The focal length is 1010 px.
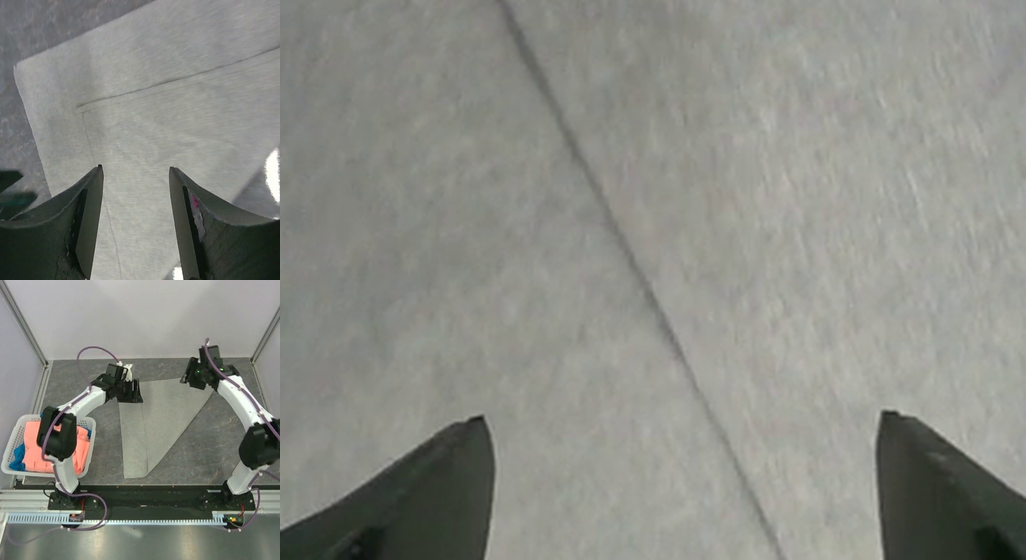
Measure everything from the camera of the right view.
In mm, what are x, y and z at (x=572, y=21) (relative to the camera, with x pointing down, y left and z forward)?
(-61, 19, 239)

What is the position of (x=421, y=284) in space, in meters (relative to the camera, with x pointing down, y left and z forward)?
(0.001, 0.053, 0.235)

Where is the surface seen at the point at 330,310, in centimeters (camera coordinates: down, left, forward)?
(0.7, 7.3, 22.8)

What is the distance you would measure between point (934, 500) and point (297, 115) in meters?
0.163

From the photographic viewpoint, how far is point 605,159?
247mm

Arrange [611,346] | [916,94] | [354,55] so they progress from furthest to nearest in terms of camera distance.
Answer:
[916,94], [611,346], [354,55]

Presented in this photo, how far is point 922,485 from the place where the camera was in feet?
0.396

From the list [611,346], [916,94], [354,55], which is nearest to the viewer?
[354,55]

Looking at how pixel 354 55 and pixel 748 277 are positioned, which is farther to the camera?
pixel 748 277

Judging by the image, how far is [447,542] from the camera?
4.92 inches

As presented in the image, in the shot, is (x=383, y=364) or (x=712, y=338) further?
(x=712, y=338)

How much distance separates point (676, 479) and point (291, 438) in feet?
0.324

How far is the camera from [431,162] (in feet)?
0.761

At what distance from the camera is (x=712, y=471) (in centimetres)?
27.2

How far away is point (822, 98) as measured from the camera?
268mm

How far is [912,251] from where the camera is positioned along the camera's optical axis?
28.6 cm

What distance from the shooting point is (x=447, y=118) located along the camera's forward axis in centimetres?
23.2

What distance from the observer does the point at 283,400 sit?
22.7 cm

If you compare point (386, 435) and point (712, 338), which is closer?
point (386, 435)

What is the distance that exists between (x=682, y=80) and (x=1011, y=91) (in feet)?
0.347

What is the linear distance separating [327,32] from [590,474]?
4.84 inches

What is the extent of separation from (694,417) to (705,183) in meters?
0.063

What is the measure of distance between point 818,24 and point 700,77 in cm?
3.7
